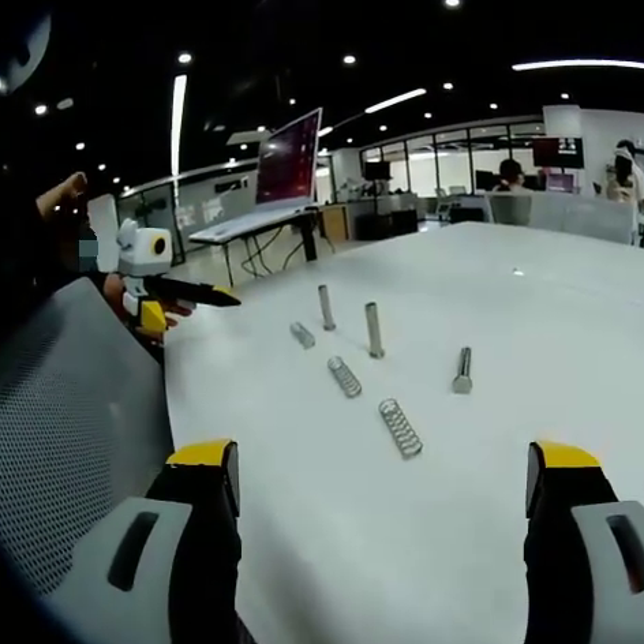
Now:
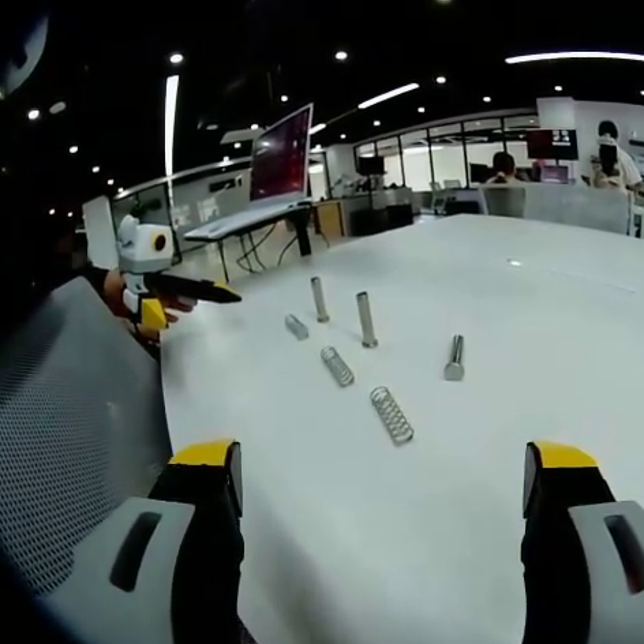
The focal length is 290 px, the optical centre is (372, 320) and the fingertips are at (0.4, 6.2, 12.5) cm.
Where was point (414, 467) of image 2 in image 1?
[419, 480]
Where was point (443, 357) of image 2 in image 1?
[451, 370]
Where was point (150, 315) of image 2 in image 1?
[151, 318]
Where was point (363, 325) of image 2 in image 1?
[371, 335]
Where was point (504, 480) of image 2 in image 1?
[508, 493]
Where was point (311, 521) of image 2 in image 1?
[314, 529]
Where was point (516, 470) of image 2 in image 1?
[519, 477]
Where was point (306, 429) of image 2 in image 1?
[312, 438]
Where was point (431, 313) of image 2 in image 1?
[437, 323]
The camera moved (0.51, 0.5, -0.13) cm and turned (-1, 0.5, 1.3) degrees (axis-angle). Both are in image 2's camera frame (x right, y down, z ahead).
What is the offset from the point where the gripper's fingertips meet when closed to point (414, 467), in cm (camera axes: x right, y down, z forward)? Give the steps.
Same point in image 1: (419, 480)
Lens distortion: too large to triangulate
Estimated depth ≈ 16.4 cm
Right of the camera ≈ 2.6 cm
Down from the camera ≈ 9.2 cm
From the fingertips = (right, down, depth) − fingertips = (2.6, 9.2, 16.4) − (0.4, 6.2, 12.5) = (2.2, 3.0, 3.9) cm
Between the fingers? no
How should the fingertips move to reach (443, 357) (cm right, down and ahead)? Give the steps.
Same point in image 1: (451, 370)
Lens distortion: small
Without the rotation = (451, 370) rotated by (1, -0.5, -1.3) degrees = (449, 363)
Shift in x = 449 − 443 = 6 px, too small to triangulate
Estimated depth ≈ 26.7 cm
Right of the camera ≈ 6.7 cm
Down from the camera ≈ 3.5 cm
From the fingertips = (right, down, depth) − fingertips = (6.7, 3.5, 26.7) − (0.4, 6.2, 12.5) = (6.3, -2.7, 14.2) cm
Between the fingers? no
